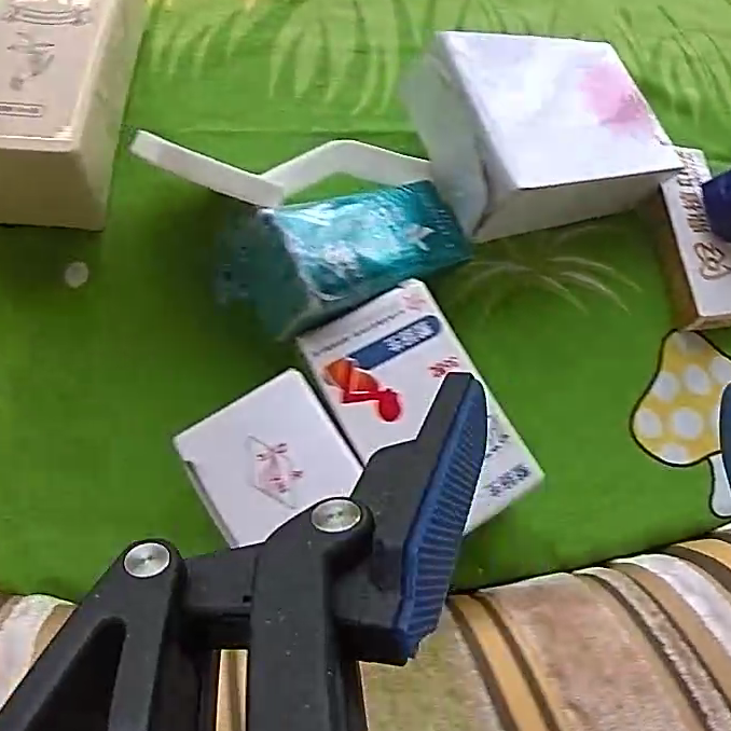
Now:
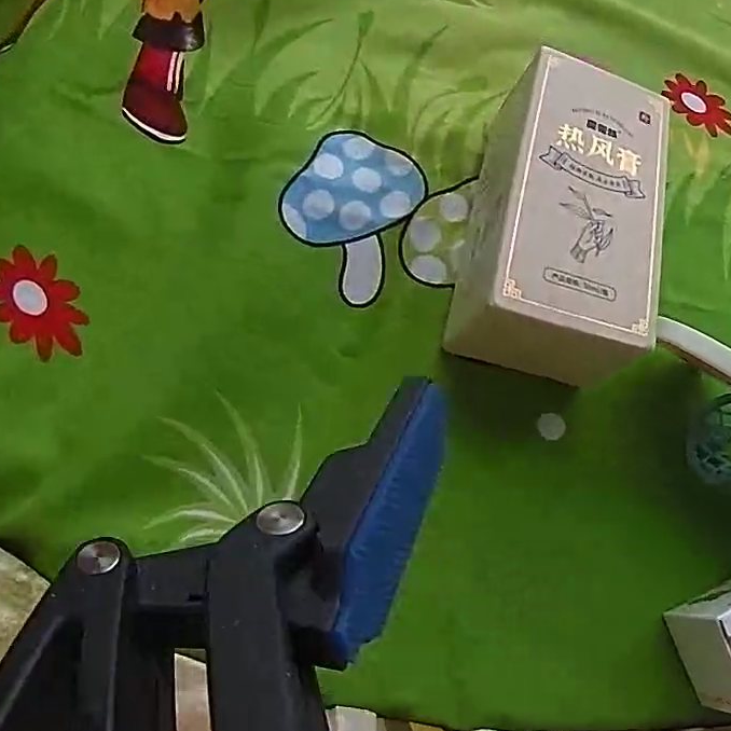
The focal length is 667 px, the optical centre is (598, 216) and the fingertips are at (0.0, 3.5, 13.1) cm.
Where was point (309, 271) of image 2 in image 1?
out of view
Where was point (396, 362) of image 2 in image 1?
out of view
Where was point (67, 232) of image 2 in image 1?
out of view
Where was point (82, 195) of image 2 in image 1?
out of view
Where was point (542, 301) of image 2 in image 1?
out of view
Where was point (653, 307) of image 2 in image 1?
[85, 117]
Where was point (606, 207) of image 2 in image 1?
[50, 39]
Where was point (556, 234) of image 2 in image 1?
out of view
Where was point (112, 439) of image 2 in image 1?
out of view
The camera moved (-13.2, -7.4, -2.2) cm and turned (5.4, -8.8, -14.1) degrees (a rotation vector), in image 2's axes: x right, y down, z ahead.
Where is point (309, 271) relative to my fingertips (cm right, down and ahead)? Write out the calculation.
Same point in image 1: out of view, so can't triangulate
Depth ≈ 20.0 cm
Right of the camera ≈ -9.3 cm
Down from the camera ≈ 1.8 cm
Offset = (right, down, depth) - fingertips = (-9.3, 1.8, 20.0) - (0.0, 3.5, 13.1) = (-9.3, -1.7, 6.9) cm
If I closed now, would that point be between the fingertips? no
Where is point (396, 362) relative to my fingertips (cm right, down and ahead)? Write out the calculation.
Same point in image 1: out of view, so can't triangulate
Depth ≈ 20.3 cm
Right of the camera ≈ -6.5 cm
Down from the camera ≈ 4.7 cm
Offset = (right, down, depth) - fingertips = (-6.5, 4.7, 20.3) - (0.0, 3.5, 13.1) = (-6.5, 1.2, 7.2) cm
If I closed now, would that point be between the fingertips? no
